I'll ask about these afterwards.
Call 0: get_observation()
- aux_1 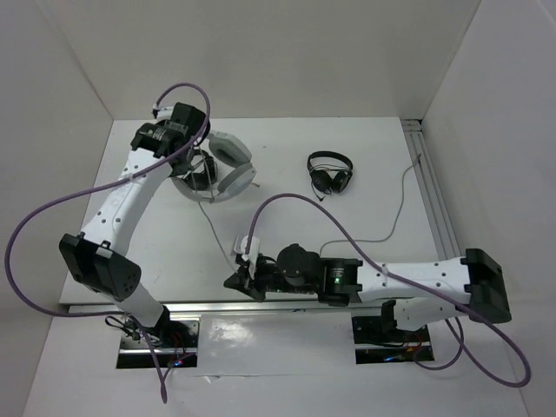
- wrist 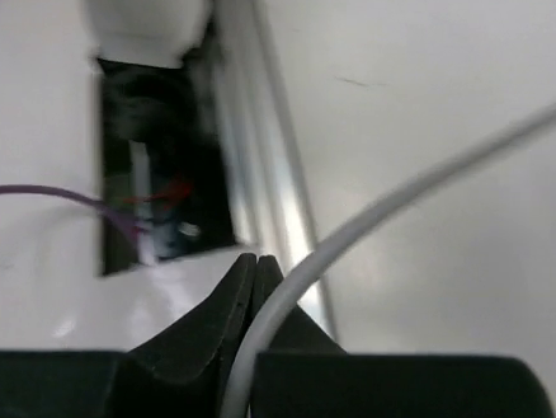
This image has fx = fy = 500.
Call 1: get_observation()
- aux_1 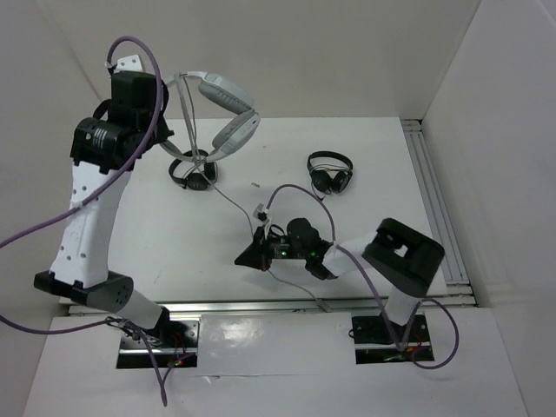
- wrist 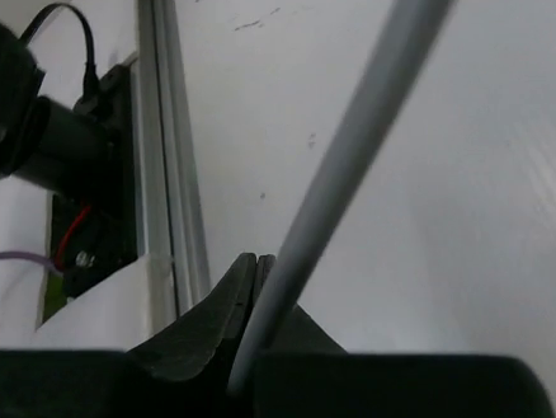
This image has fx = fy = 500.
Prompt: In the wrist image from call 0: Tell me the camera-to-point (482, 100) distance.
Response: Close to 0.419 meters.

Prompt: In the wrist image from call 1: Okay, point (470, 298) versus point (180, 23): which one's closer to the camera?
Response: Point (470, 298) is nearer the lens.

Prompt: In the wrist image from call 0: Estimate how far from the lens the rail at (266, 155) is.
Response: Maybe 0.418 meters.

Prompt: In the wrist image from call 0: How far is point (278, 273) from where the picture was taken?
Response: It's about 0.125 meters away.

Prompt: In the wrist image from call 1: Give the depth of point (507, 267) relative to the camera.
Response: Point (507, 267) sits about 0.185 meters away.

